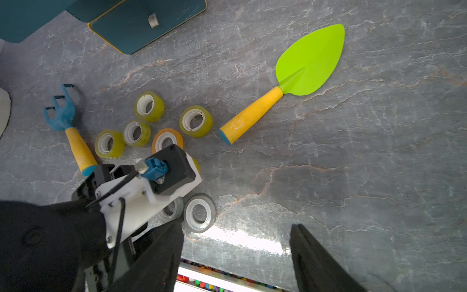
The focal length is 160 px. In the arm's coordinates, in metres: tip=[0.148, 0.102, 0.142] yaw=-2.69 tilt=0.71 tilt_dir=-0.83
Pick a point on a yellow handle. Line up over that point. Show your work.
Yellow handle: at (234, 129)
Spot straight below the gripper: (259, 203)
Error right in the picture ≈ -0.025 m
Error up in the picture ≈ 0.089 m
Picture right, in the arm's axes = (cos(yaw), sin(yaw)) = (cos(-2.69), sin(-2.69)) = (-0.900, -0.436)
Picture up, in the arm's axes = (-sin(yaw), cos(yaw)) = (0.436, -0.900)
Move = error right × picture right + error up × picture up = -0.025 × (-0.900, -0.436) + 0.089 × (0.436, -0.900) = (0.061, -0.069) m
New position = tip + move = (0.148, 0.102) + (0.061, -0.069) = (0.209, 0.033) m
Distance to move = √(0.061² + (-0.069)²) = 0.092 m
Already lined up (within 0.02 m)? 0.092 ≥ 0.02, so no
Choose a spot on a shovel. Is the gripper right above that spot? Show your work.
Shovel: at (305, 65)
Spot straight below the gripper: (259, 203)
Error right in the picture ≈ 0.072 m
Error up in the picture ≈ 0.178 m
Picture right, in the arm's axes = (cos(yaw), sin(yaw)) = (cos(-2.69), sin(-2.69)) = (-0.900, -0.436)
Picture up, in the arm's axes = (-sin(yaw), cos(yaw)) = (0.436, -0.900)
Move = error right × picture right + error up × picture up = 0.072 × (-0.900, -0.436) + 0.178 × (0.436, -0.900) = (0.013, -0.192) m
New position = tip + move = (0.148, 0.102) + (0.013, -0.192) = (0.161, -0.090) m
Distance to move = √(0.013² + (-0.192)²) = 0.192 m
Lined up (within 0.02 m)? 0.192 ≥ 0.02, so no
